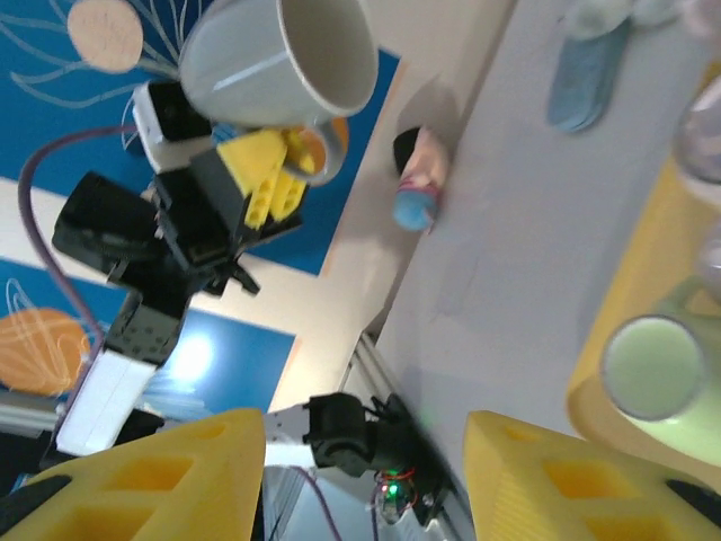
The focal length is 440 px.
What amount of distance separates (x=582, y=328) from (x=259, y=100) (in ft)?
1.111

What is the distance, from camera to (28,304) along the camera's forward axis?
0.726 metres

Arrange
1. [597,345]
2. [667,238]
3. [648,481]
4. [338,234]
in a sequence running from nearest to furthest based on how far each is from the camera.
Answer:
[648,481] < [667,238] < [597,345] < [338,234]

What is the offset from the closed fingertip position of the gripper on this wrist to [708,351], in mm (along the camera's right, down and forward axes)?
(163, 4, 112)

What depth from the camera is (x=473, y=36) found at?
78.5 cm

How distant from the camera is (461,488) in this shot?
487 millimetres

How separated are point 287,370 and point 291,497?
0.303 metres

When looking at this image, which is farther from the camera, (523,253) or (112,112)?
(112,112)

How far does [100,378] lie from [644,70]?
601 mm

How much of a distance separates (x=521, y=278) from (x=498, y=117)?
0.283 m

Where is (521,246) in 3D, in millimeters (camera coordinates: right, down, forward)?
(191, -29, 518)

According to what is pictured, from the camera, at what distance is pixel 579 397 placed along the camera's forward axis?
374 millimetres

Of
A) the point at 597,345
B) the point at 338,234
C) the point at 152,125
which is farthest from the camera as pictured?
the point at 338,234

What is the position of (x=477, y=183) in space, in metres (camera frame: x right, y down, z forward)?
(0.175, -0.129, 0.652)

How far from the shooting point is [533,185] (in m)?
0.530

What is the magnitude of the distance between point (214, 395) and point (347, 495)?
31.3cm

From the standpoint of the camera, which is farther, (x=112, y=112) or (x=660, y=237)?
(x=112, y=112)

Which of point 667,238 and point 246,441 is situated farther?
point 667,238

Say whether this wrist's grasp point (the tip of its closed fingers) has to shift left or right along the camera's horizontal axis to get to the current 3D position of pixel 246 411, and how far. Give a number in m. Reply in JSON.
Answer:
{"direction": "left", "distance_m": 0.023}

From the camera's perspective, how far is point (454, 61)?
31.04 inches

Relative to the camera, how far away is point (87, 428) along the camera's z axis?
0.451 metres

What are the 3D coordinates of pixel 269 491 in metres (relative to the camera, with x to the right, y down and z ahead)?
(-0.216, 0.542, 1.077)

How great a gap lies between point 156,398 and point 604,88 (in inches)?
33.21

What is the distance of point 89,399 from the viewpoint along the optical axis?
43.2 cm

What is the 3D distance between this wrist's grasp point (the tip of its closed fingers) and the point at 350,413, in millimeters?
480

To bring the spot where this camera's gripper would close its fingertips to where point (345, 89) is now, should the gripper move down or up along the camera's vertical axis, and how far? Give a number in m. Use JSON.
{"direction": "up", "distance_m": 0.139}

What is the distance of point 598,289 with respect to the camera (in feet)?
1.307
